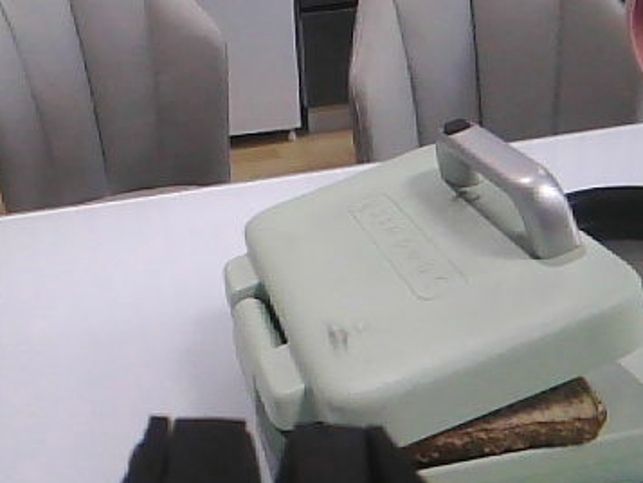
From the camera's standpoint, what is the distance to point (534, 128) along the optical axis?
1.493m

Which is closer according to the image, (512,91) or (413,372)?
(413,372)

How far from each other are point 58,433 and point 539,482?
300 mm

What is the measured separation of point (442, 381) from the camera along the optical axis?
40.2cm

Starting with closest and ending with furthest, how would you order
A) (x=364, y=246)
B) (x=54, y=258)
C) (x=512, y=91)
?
(x=364, y=246)
(x=54, y=258)
(x=512, y=91)

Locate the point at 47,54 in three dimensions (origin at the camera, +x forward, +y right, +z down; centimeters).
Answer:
(167.3, -52.0, -35.3)

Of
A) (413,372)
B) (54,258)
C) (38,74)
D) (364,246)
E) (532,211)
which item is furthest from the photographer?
(38,74)

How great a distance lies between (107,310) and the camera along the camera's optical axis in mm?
705

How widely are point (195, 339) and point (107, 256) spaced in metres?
0.188

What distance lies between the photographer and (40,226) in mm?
874

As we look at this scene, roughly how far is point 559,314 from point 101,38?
148.2cm

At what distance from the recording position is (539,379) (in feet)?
1.346

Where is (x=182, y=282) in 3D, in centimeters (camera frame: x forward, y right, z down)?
(74.4, -11.8, 3.4)

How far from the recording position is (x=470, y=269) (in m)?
0.459

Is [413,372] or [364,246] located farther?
[364,246]

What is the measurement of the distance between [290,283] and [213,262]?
0.280 m

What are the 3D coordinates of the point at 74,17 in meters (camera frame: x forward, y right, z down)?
(1.712, -0.478, -0.433)

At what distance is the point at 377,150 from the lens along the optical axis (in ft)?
4.532

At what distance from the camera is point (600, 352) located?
0.412 metres

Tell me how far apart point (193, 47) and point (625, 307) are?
1406mm

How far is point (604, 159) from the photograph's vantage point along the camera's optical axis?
95.4cm

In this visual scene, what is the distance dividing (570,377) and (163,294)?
0.398 m

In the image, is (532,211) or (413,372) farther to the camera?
(532,211)
